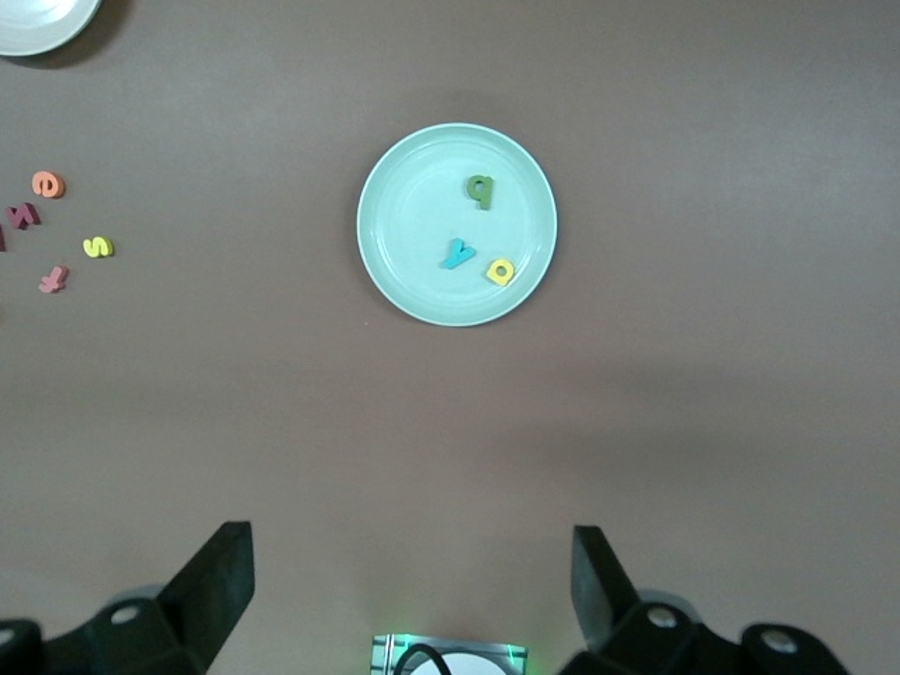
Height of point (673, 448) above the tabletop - 0.00 m
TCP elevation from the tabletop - 0.43 m
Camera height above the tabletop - 0.58 m
